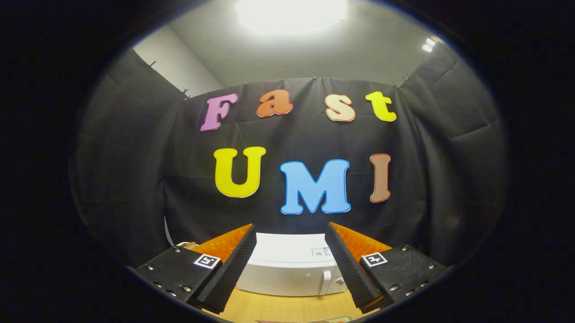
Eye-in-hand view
I'd like the distance from the camera to pixel (267, 199). (Unit: inches) Roughly is fine. Answer: 28 inches
I'd like the distance from the camera to the white boxy microwave at (287, 269). (Unit: inches) Roughly is fine. Answer: 12 inches
I'd like the distance from the camera to pixel (195, 79). (Unit: inches) Roughly is fine. Answer: 52 inches
I'd like the distance from the camera to pixel (298, 208). (Unit: inches) Roughly is fine. Answer: 27 inches
I'd like the distance from the camera to pixel (275, 229). (Unit: inches) Roughly is fine. Answer: 27 inches
I'd like the distance from the camera to pixel (195, 82). (Unit: inches) Roughly is fine. Answer: 52 inches
What depth would a depth sensor at the camera report for pixel (197, 181) in inches? Roughly is fine. Answer: 29 inches
